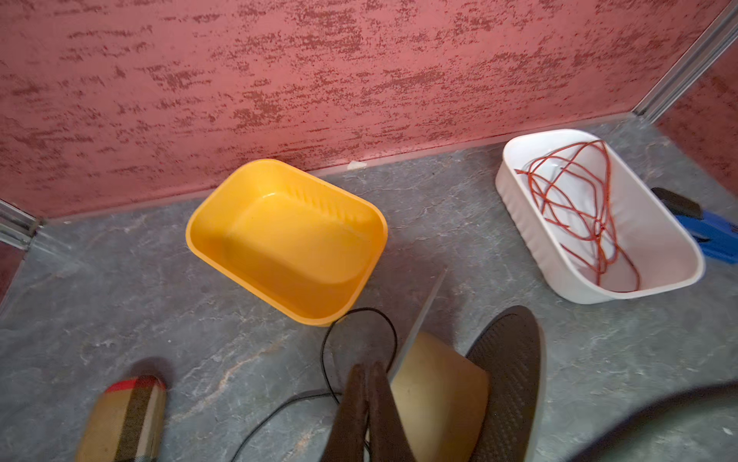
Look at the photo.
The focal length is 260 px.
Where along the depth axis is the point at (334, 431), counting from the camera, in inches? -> 2.6 inches
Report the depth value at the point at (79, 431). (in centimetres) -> 28.2 centimetres
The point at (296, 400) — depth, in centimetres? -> 29.1 centimetres
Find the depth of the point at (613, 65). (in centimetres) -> 45.2 centimetres
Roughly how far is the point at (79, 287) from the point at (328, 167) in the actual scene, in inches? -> 15.7 inches
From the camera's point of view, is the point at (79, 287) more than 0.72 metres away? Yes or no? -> no
